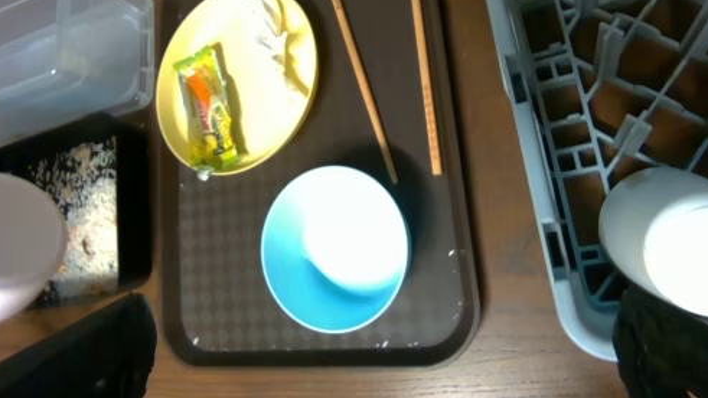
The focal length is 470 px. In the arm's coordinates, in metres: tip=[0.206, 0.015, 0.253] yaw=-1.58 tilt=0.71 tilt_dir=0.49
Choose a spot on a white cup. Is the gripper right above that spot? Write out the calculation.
White cup: at (694, 242)
Going straight down, the gripper lands at: (518, 272)
Gap right in the picture: about 0.088 m
Gap up in the picture: about 0.019 m
Picture right, in the arm's axes = (cos(yaw), sin(yaw)) = (cos(-1.58), sin(-1.58)) = (-0.009, -1.000)
Picture up, in the arm's axes = (-sin(yaw), cos(yaw)) = (1.000, -0.009)
Move = gap right * picture right + gap up * picture up = 0.088 * (-0.009, -1.000) + 0.019 * (1.000, -0.009) = (0.018, -0.088) m
Target = tip + move = (0.206, 0.015) + (0.018, -0.088) = (0.224, -0.073) m
Distance to move = sqrt(0.018^2 + (-0.088)^2) = 0.090 m
Lined up (within 0.02 m)? 0.090 >= 0.02, so no
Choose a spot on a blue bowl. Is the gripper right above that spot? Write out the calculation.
Blue bowl: at (336, 232)
Going straight down, the gripper lands at: (518, 272)
Gap right in the picture: about -0.140 m
Gap up in the picture: about 0.029 m
Picture right, in the arm's axes = (cos(yaw), sin(yaw)) = (cos(-1.58), sin(-1.58)) = (-0.009, -1.000)
Picture up, in the arm's axes = (-sin(yaw), cos(yaw)) = (1.000, -0.009)
Move = gap right * picture right + gap up * picture up = -0.140 * (-0.009, -1.000) + 0.029 * (1.000, -0.009) = (0.030, 0.140) m
Target = tip + move = (0.206, 0.015) + (0.030, 0.140) = (0.236, 0.155) m
Distance to move = sqrt(0.030^2 + 0.140^2) = 0.143 m
Lined up (within 0.02 m)? 0.143 >= 0.02, so no
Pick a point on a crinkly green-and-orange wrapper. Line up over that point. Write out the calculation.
Crinkly green-and-orange wrapper: at (214, 150)
Going straight down, the gripper lands at: (518, 272)
Gap right in the picture: about -0.264 m
Gap up in the picture: about 0.104 m
Picture right, in the arm's axes = (cos(yaw), sin(yaw)) = (cos(-1.58), sin(-1.58)) = (-0.009, -1.000)
Picture up, in the arm's axes = (-sin(yaw), cos(yaw)) = (1.000, -0.009)
Move = gap right * picture right + gap up * picture up = -0.264 * (-0.009, -1.000) + 0.104 * (1.000, -0.009) = (0.106, 0.263) m
Target = tip + move = (0.206, 0.015) + (0.106, 0.263) = (0.312, 0.278) m
Distance to move = sqrt(0.106^2 + 0.263^2) = 0.284 m
Lined up already (within 0.02 m)? 0.284 >= 0.02, so no
